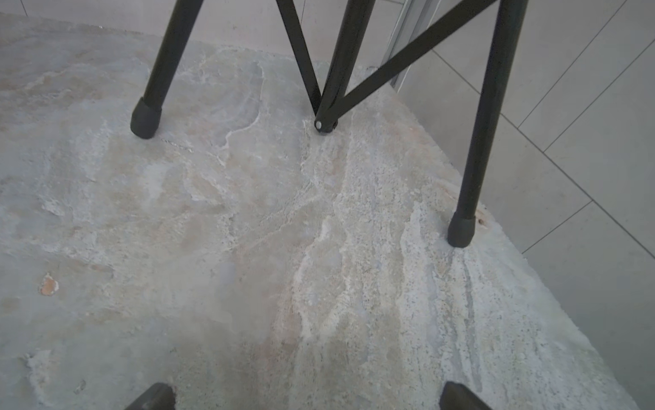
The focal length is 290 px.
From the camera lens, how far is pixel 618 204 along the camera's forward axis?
25.3 centimetres

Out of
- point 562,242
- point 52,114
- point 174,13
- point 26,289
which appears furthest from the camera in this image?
point 562,242

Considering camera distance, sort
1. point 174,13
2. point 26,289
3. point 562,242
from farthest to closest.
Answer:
point 562,242
point 174,13
point 26,289

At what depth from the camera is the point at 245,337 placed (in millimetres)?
151

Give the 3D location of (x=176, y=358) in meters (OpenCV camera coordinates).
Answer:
(-0.076, 0.072, 0.134)

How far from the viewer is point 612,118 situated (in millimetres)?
258

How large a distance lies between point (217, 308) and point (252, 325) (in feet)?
0.073

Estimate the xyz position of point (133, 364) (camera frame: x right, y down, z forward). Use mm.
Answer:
(-94, 71, 127)

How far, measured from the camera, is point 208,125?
0.260 meters

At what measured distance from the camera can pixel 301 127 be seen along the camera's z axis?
298 mm

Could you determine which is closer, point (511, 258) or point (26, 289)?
point (26, 289)

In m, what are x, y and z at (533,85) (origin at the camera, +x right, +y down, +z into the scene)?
(0.204, -0.110, 0.309)

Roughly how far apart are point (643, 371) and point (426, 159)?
0.776ft

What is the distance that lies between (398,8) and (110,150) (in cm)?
40.3

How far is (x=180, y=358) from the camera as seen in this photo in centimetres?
13.5

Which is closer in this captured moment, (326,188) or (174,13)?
(174,13)

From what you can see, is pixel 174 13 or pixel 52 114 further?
pixel 52 114

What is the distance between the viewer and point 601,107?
26.5cm

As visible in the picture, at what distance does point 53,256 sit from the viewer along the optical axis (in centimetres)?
14.9

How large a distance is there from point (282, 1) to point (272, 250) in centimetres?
16.0

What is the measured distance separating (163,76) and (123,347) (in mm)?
162

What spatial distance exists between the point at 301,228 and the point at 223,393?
4.37 inches

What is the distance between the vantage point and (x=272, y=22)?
1.263 feet
